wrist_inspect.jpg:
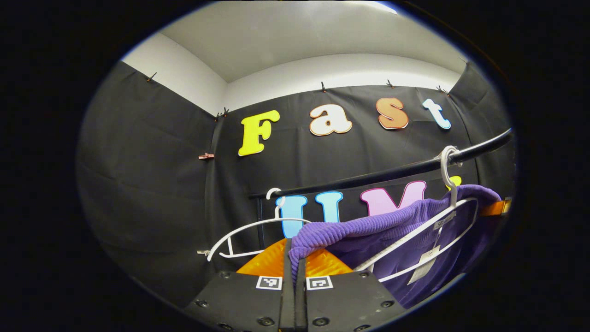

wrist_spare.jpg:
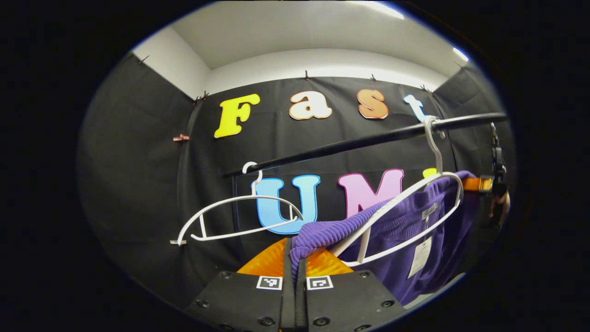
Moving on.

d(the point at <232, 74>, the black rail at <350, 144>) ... 179.4 cm
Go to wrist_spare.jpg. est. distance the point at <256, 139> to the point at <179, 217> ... 70.5 cm
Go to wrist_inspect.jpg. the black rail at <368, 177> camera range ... 20.1 cm
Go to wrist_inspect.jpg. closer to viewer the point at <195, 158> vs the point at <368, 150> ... The point at <368, 150>
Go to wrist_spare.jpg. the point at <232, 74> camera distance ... 126.9 cm
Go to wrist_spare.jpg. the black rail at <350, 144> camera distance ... 20.3 cm
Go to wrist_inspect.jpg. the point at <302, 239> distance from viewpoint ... 10.7 cm
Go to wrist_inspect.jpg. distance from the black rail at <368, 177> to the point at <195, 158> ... 98.4 cm
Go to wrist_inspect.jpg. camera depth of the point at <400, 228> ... 13.2 cm
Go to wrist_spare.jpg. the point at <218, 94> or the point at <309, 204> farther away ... The point at <218, 94>
